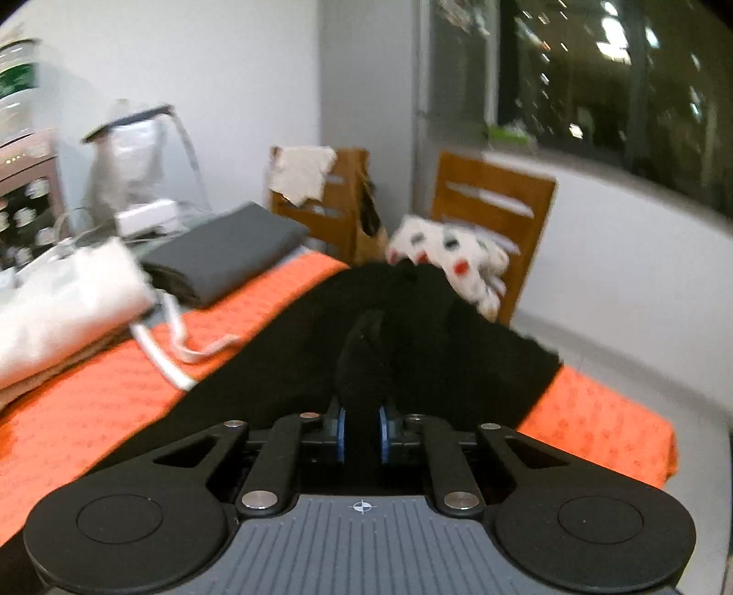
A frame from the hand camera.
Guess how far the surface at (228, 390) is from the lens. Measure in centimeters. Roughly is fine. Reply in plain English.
Approximately 28 centimetres.
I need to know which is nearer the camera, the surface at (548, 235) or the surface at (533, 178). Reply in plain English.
the surface at (533, 178)
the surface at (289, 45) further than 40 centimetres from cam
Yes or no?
Yes.
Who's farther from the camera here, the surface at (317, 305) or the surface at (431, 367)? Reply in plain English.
The surface at (317, 305), it's more distant.
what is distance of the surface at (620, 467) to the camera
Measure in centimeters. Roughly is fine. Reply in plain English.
I'd say 21 centimetres.
